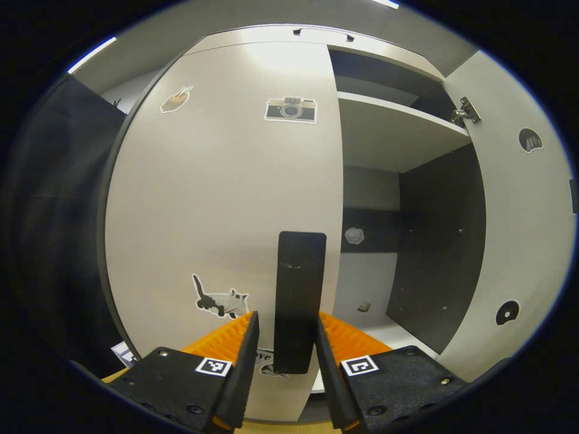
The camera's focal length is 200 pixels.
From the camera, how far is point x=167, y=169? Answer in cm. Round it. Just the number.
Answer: 16
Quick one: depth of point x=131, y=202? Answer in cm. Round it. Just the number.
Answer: 16
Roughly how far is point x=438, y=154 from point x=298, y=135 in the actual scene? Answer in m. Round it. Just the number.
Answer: 0.31
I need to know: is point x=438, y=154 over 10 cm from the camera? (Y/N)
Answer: Y
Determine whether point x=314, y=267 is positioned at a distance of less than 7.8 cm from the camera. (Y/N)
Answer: N
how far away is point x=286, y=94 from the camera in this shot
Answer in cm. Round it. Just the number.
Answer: 17
